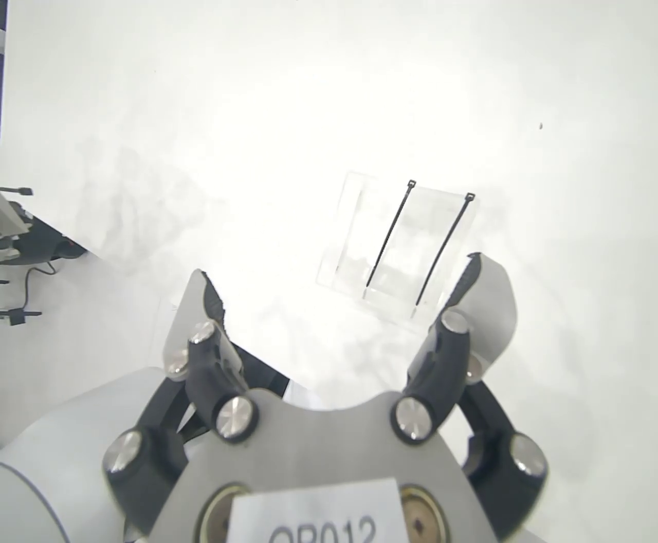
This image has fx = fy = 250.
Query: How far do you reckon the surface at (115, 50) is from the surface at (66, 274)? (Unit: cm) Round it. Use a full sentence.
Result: The estimated distance from the surface at (66, 274) to the surface at (115, 50) is 202 cm.
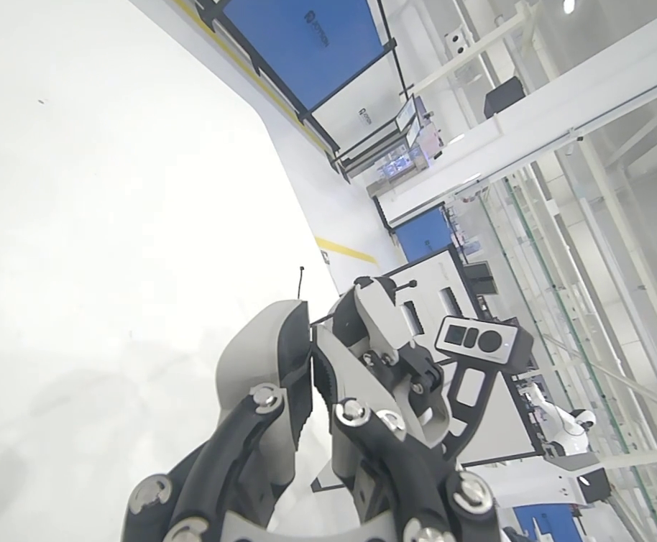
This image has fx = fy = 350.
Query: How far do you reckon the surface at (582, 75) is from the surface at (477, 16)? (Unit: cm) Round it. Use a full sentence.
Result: The estimated distance from the surface at (477, 16) to the surface at (582, 75) is 211 cm.
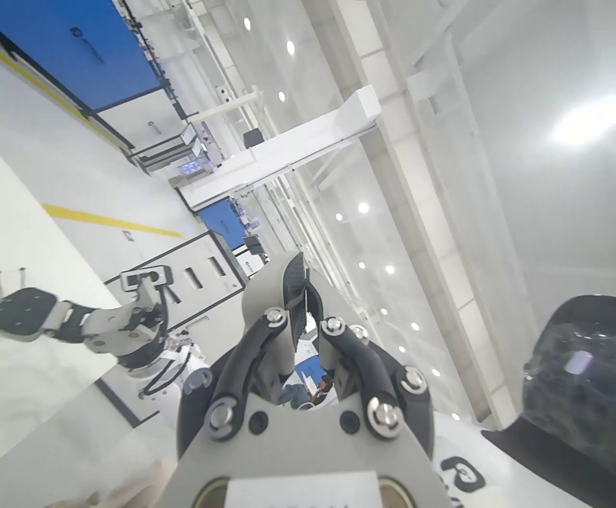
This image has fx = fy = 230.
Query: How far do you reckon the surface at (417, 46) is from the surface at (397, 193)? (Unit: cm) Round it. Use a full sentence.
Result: The estimated distance from the surface at (397, 193) to the surface at (417, 46) is 168 cm.
